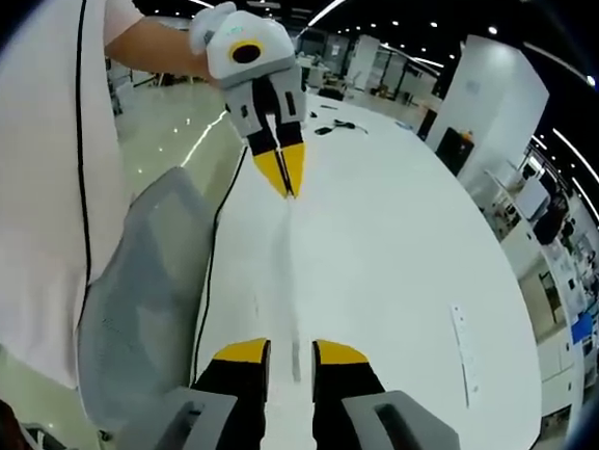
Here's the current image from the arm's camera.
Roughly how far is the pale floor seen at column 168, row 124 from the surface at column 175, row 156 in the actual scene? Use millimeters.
1099
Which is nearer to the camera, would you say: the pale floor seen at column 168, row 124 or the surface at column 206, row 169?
surface at column 206, row 169
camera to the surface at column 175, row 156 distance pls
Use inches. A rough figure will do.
86
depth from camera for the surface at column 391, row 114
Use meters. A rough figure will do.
4.63
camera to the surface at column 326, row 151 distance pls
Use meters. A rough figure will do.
0.81
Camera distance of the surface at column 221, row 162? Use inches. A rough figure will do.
89
